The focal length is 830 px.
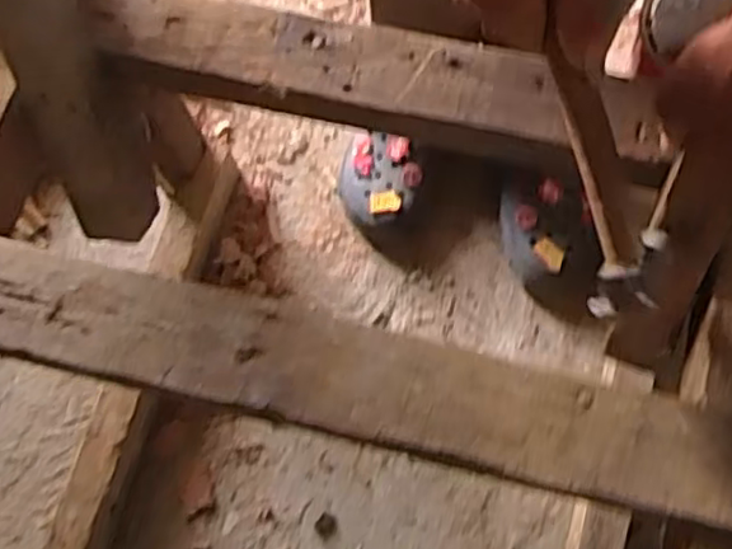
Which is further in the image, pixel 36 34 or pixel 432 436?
pixel 36 34

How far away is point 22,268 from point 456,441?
259 mm

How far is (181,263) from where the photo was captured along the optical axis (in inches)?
32.45

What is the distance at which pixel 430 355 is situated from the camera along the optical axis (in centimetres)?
44.6

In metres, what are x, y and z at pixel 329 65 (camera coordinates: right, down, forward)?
(-0.022, -0.130, 0.514)

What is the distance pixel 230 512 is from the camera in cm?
79.3

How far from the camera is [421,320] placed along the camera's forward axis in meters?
0.835

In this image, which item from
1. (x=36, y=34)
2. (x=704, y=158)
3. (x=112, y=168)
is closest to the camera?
(x=704, y=158)

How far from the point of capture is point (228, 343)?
0.457 m

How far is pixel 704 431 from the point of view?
0.418 meters

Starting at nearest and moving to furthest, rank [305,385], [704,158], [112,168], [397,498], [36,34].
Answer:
[704,158] → [305,385] → [36,34] → [112,168] → [397,498]

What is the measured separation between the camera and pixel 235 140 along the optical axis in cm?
92.8

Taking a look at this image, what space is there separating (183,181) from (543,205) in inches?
14.09

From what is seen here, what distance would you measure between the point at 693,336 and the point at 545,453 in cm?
14.1

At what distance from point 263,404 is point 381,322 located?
403 millimetres

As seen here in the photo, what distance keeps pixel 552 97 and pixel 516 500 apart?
0.416 metres

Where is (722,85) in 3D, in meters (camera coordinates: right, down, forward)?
(0.159, -0.084, 0.353)

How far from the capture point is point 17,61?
1.693 ft

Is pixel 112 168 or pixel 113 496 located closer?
pixel 112 168

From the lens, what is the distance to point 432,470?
0.783 metres

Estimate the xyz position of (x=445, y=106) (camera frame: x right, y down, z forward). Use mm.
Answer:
(49, -103, 500)

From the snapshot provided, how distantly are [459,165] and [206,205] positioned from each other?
0.893 feet

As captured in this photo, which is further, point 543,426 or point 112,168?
point 112,168
